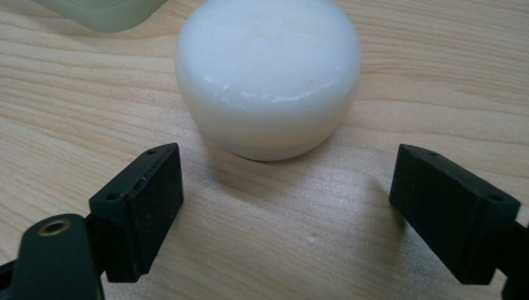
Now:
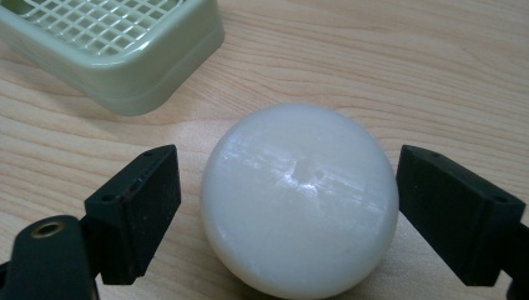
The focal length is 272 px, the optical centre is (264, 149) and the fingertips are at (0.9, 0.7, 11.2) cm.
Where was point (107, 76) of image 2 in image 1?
out of view
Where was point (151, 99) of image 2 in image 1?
[131, 12]
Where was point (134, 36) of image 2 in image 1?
out of view
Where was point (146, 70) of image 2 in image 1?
out of view
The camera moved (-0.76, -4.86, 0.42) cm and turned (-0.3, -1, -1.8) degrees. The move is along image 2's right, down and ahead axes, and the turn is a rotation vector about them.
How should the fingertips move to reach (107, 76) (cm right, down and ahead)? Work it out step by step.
Same point in image 1: out of view, so can't triangulate
Depth ≈ 11.9 cm
Right of the camera = (x - centre x) × depth / focal length = (107 - 264) × 11.9 / 272 = -6.9 cm
Down from the camera = (y - centre y) × depth / focal length = (76 - 149) × 11.9 / 272 = -3.2 cm
Offset = (right, down, depth) - fingertips = (-6.9, -3.2, 11.9) - (0.9, 0.7, 11.2) = (-7.8, -3.9, 0.7) cm
Between the fingers? no
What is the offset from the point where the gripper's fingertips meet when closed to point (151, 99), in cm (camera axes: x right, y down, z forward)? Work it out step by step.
Same point in image 1: (131, 12)
Lens distortion: small
Corrected for the turn = (131, 12) rotated by (0.3, 1, 1.8) degrees = (141, 7)
Shift in y = 7 - 99 = -92 px
Pixels from centre = 7 - 149 = -142 px
Depth = (focal length × move down - pixels from centre × move ahead) / shift = (272 × (-4.86) - (-142) × 0.42) / (-92) = (-1321.92 - (-59.64)) / (-92) = -1262.28 / (-92) = 13.7 cm
Right of the camera = (x - centre x) × depth / focal length = (151 - 264) × 13.7 / 272 = -5.7 cm
Down from the camera = (y - centre y) × depth / focal length = (99 - 149) × 13.7 / 272 = -2.5 cm
Offset = (right, down, depth) - fingertips = (-5.7, -2.5, 13.7) - (0.9, 0.7, 11.2) = (-6.6, -3.2, 2.5) cm
Between the fingers? no
